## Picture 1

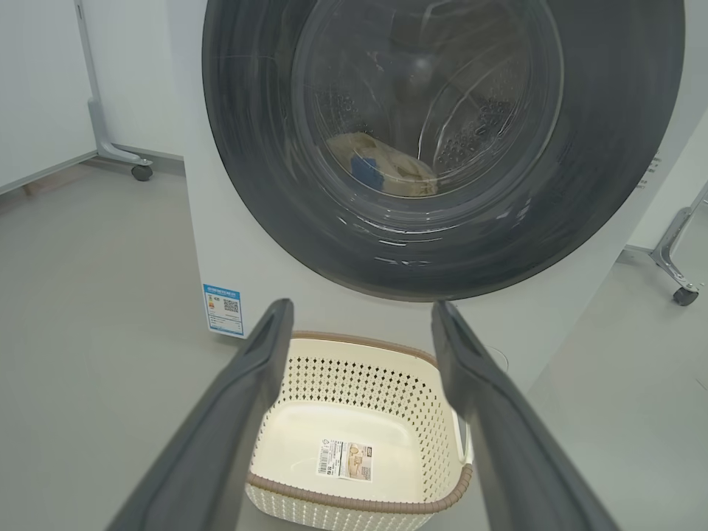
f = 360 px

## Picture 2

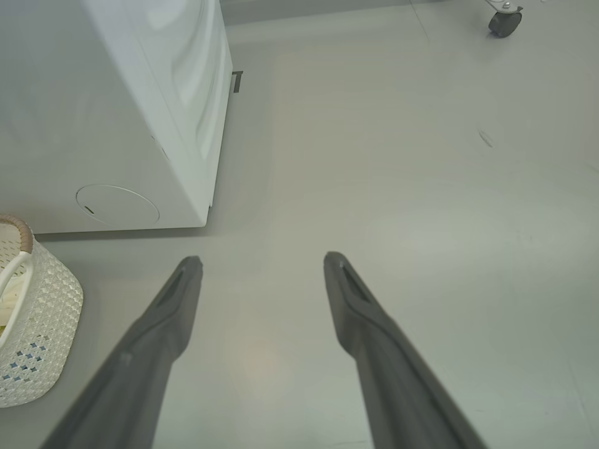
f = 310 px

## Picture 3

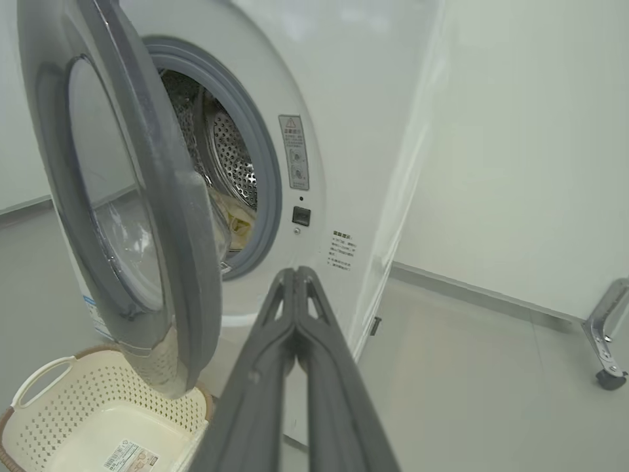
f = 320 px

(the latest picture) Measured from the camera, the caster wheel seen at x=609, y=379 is 81.4 cm away.
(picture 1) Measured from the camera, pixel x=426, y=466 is 52.5 cm away.
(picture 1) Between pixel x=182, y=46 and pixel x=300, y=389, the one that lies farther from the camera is pixel x=300, y=389.
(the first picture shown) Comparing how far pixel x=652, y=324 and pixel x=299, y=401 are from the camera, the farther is pixel x=652, y=324.
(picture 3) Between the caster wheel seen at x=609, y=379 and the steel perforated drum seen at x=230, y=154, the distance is 106.9 cm.
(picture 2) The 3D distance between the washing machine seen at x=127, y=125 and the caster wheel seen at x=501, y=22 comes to 80.1 cm.
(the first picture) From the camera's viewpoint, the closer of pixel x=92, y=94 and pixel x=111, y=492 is pixel x=111, y=492.
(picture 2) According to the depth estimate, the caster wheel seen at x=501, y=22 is 69.4 cm from the camera.
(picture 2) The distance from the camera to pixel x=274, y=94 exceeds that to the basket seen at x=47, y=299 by 31.9 cm.
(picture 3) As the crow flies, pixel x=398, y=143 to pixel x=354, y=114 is 4.9 cm.
